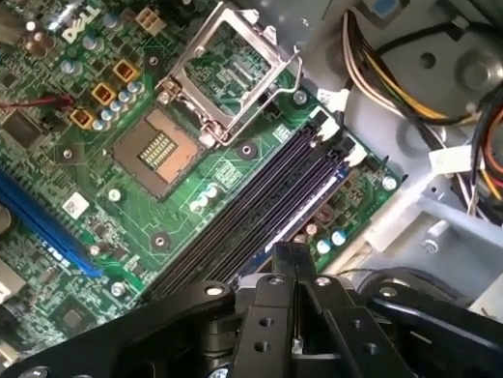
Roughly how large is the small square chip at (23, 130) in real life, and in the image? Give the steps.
Physical size ≈ 2.1 cm
Edge pixels: (8, 117), (35, 141)
Size in the image = √((35 − 8)² + (141 − 117)²) = 36 px
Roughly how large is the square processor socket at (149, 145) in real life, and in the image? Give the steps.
Physical size ≈ 4.0 cm
Edge pixels: (131, 129), (182, 175)
Size in the image = √((182 − 131)² + (175 − 129)²) = 69 px
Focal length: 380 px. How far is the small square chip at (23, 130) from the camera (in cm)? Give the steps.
Distance from the camera = focal length × physical size / size in the image = 380 × 2.1 / 36 = 22.2 cm
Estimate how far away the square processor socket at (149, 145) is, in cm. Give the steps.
Distance from the camera = focal length × physical size / size in the image = 380 × 4.0 / 69 = 22.0 cm
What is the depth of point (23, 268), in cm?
22.9
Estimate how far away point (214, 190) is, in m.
0.218
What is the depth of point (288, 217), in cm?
21.9
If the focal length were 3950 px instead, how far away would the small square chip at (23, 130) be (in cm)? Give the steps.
Distance from the camera = focal length × physical size / size in the image = 3950 × 2.1 / 36 = 230.4 cm
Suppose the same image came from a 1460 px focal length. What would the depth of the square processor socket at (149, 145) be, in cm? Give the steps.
Distance from the camera = focal length × physical size / size in the image = 1460 × 4.0 / 69 = 84.6 cm
